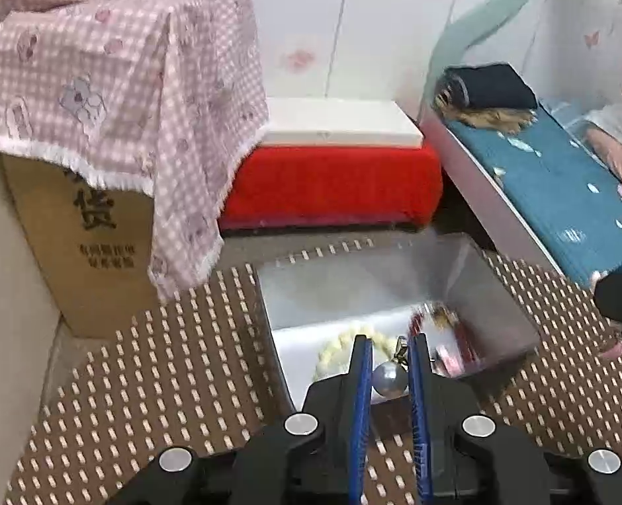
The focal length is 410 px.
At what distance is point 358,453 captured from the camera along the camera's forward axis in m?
0.077

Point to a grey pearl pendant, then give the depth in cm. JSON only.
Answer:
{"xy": [388, 379], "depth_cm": 12.9}

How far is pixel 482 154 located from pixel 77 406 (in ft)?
3.993

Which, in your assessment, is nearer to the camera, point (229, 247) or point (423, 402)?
point (423, 402)

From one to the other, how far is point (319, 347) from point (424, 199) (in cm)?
121.8

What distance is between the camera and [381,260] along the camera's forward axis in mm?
252

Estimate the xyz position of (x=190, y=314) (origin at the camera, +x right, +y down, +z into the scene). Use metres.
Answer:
(-0.088, 0.044, 0.286)

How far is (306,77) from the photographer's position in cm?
140.4

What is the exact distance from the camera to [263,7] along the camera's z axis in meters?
1.207

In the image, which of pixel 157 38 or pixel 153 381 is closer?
pixel 153 381

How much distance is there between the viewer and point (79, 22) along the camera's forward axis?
539 mm

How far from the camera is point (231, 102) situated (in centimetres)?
103.0

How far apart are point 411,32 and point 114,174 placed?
1.176 meters

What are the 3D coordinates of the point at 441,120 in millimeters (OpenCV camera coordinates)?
(457, -478, 1365)

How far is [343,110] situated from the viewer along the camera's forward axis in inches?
53.90

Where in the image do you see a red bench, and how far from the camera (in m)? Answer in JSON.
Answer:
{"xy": [325, 179], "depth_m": 1.275}

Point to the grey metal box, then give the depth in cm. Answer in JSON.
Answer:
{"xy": [478, 291], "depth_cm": 25.6}

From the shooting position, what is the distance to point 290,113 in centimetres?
130.6

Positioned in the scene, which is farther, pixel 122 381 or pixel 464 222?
pixel 464 222

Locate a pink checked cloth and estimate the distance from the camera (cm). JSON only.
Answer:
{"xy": [127, 86], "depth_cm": 58.9}

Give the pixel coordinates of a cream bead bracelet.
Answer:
(335, 351)

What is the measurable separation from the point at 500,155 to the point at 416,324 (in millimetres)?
1066

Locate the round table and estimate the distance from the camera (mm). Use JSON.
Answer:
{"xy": [127, 417], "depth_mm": 223}
